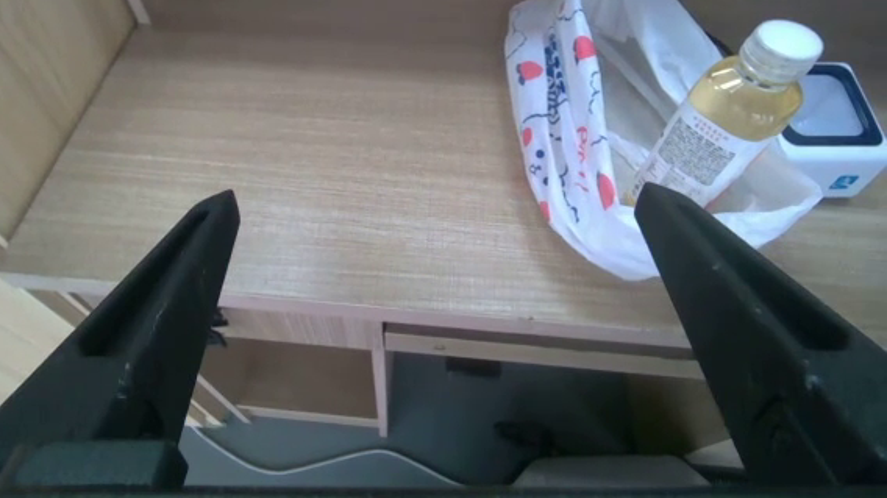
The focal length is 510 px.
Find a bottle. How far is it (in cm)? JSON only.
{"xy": [742, 102], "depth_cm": 33.6}
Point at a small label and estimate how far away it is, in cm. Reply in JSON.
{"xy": [701, 156], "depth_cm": 37.1}
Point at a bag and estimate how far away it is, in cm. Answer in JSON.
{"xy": [611, 52], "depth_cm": 53.3}
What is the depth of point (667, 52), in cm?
46.9
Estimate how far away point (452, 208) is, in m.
0.456
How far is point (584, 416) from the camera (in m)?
1.044
